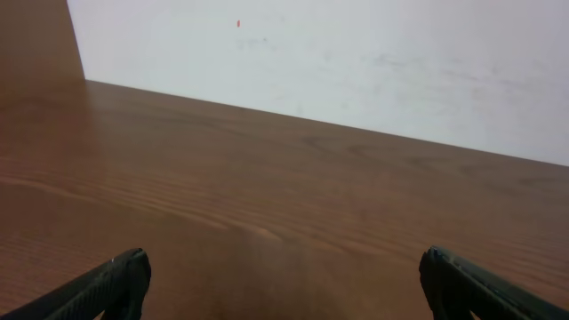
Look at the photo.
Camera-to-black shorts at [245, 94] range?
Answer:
I don't see any black shorts in this image.
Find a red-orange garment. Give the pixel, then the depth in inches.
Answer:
I don't see any red-orange garment in this image.
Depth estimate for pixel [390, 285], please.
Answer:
The depth of pixel [390, 285] is 11.4 in.
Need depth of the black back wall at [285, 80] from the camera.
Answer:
I don't see any black back wall in this image.
